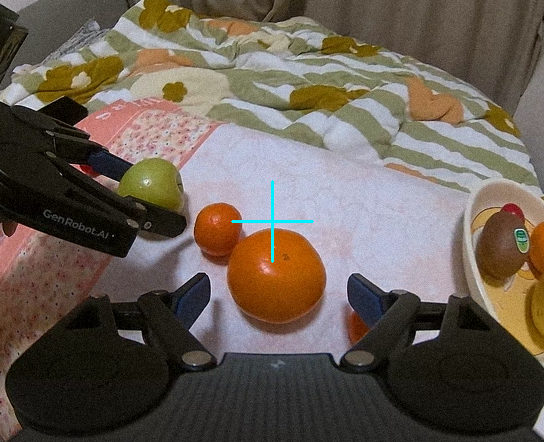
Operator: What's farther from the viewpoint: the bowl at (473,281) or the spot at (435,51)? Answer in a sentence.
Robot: The more distant is the spot at (435,51).
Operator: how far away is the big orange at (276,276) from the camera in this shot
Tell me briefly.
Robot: Depth: 150 mm.
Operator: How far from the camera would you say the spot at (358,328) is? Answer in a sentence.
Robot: That's 158 mm.
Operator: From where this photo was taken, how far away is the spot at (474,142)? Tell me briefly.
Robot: Around 602 mm.
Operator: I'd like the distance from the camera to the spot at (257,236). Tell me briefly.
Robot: Around 165 mm.
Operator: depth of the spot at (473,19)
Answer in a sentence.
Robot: I'd say 724 mm.
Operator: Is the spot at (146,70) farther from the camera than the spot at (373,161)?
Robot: Yes
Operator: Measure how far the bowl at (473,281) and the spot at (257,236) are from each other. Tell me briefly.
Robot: Close to 159 mm.
